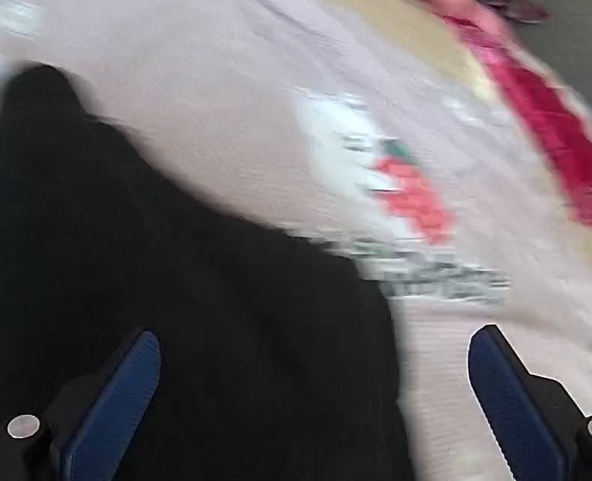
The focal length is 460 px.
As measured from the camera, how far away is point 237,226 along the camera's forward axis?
0.202 metres

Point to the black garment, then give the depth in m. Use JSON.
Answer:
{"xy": [190, 338], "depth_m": 0.158}

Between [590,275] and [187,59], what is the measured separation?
2.007ft

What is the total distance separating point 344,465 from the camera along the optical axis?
0.165 m

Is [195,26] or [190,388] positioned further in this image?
[195,26]

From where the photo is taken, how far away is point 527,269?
460 mm

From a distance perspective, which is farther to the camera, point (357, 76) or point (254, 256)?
point (357, 76)

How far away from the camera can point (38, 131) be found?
0.153 meters

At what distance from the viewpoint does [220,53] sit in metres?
0.342

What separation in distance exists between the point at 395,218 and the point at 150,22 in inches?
9.55

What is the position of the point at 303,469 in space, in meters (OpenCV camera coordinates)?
(0.002, 0.084, 0.156)

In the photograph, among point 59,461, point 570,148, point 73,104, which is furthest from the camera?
point 570,148

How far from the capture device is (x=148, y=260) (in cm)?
16.1

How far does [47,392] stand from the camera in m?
0.125

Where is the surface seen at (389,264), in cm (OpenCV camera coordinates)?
(6.5, 1.7, 31.7)

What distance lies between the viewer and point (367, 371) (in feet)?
0.646

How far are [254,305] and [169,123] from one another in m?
0.146
